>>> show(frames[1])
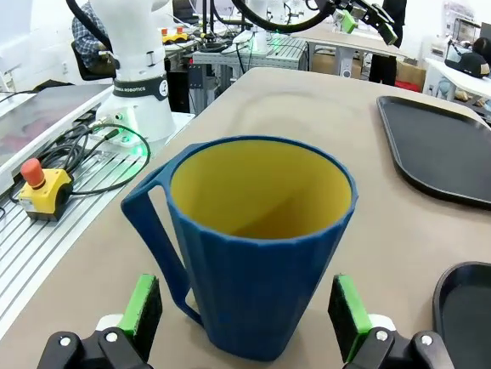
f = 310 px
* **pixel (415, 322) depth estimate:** 185 mm.
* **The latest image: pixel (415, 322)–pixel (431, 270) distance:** 61 mm.
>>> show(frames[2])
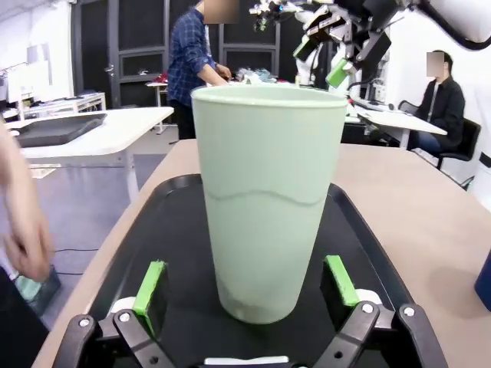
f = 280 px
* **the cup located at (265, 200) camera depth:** 138 mm.
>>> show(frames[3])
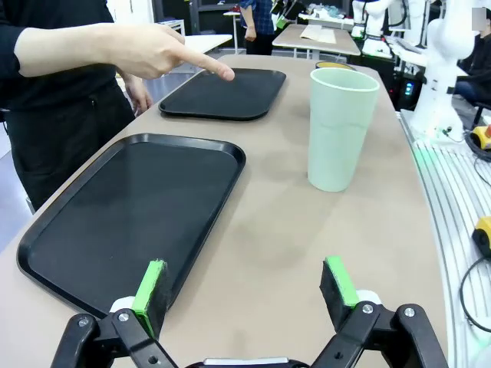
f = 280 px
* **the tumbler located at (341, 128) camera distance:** 317 mm.
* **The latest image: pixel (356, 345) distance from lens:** 76 mm.
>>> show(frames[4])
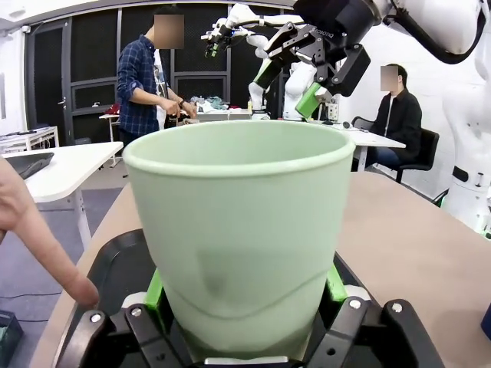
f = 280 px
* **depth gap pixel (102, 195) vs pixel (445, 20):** 2619 mm.
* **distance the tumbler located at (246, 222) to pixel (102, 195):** 3232 mm.
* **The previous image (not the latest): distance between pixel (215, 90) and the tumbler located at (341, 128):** 478 mm.
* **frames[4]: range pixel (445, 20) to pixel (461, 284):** 338 mm.
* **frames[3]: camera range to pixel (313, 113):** 338 mm.
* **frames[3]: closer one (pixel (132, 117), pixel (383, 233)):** Pixel (383, 233).
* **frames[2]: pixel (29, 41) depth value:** 3547 mm.
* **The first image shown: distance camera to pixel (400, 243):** 253 mm.
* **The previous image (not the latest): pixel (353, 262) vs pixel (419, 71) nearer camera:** Pixel (353, 262).
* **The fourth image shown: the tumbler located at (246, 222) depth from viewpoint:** 70 mm.
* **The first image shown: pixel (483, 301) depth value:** 189 mm.
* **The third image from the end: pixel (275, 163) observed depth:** 127 mm.
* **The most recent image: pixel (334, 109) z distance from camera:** 4398 mm.
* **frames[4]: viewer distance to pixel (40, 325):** 1049 mm.
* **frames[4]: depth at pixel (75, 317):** 189 mm.
